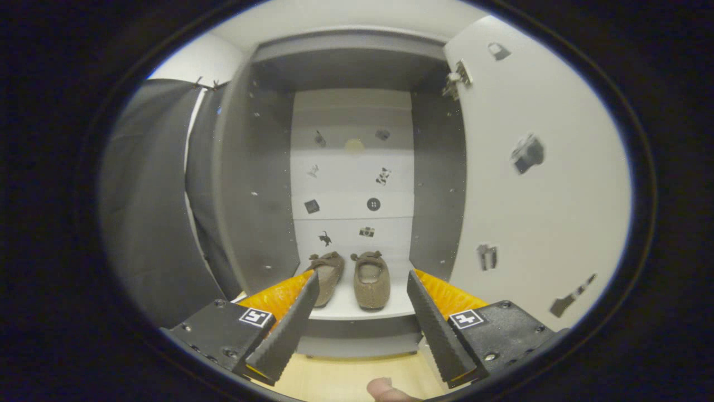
<question>Tell me if point x=420, y=125 is nearer to the camera than 200 millimeters. Return a boolean.</question>
<answer>false</answer>
<question>Along the viewing direction, how far away is point x=430, y=114?</question>
<answer>approx. 355 millimeters</answer>
<question>what depth is point x=328, y=206 at</question>
<answer>approx. 511 millimeters</answer>
<question>What's the length of the vector from point x=356, y=188 to point x=328, y=206?</question>
<answer>approx. 100 millimeters</answer>
